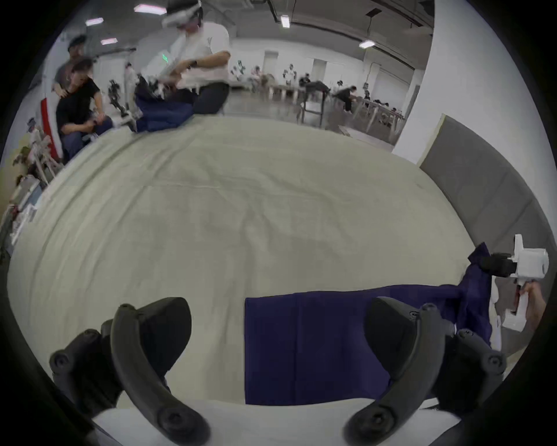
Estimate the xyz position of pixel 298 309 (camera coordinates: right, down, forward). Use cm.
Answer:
(2.2, 9.5, 16.6)

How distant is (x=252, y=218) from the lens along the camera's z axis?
0.799 feet

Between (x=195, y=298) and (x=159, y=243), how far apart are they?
0.10 metres

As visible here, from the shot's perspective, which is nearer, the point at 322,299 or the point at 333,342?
the point at 333,342

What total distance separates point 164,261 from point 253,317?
13.1 cm

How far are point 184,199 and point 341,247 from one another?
0.26 metres

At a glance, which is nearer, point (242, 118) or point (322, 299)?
point (322, 299)

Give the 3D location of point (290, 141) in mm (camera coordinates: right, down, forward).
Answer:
(35, -255, 472)

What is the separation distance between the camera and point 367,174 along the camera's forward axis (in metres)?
0.42

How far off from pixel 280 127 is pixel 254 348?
25.80 inches

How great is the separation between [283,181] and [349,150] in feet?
1.20

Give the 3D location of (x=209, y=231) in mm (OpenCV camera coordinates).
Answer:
(-97, 11, 215)

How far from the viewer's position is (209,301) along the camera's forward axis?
157 millimetres

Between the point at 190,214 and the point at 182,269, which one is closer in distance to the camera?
the point at 182,269

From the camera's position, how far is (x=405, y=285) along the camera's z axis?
20.3 cm

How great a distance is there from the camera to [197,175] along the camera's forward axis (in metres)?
0.29

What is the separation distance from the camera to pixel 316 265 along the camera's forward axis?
0.685ft

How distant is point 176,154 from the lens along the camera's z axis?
0.34 meters

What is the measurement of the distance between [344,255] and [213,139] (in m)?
0.45

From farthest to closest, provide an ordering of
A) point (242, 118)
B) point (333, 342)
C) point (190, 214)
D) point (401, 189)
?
1. point (242, 118)
2. point (401, 189)
3. point (190, 214)
4. point (333, 342)

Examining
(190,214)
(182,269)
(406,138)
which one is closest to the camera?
(182,269)

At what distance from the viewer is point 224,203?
255 mm

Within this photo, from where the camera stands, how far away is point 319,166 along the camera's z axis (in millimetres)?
389
